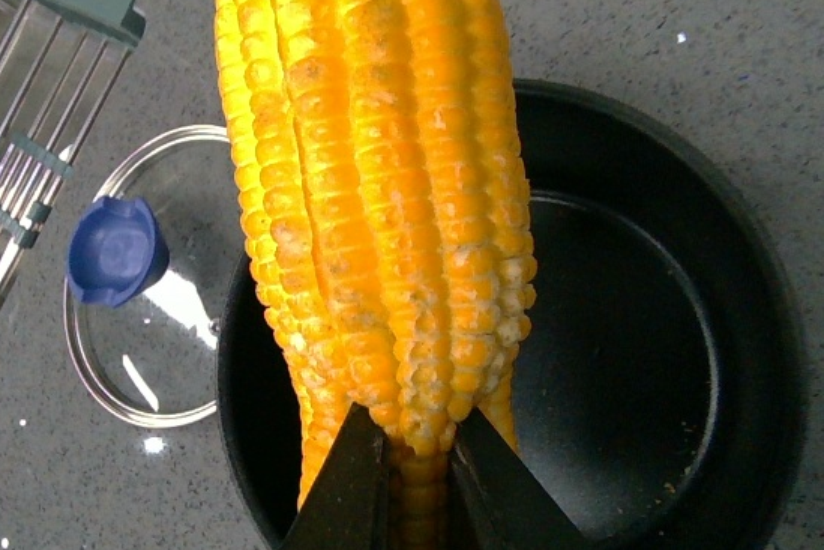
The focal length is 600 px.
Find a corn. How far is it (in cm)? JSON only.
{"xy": [365, 68], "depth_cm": 8.4}
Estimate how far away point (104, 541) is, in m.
0.317
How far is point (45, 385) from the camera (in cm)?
36.6
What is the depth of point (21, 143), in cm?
52.0
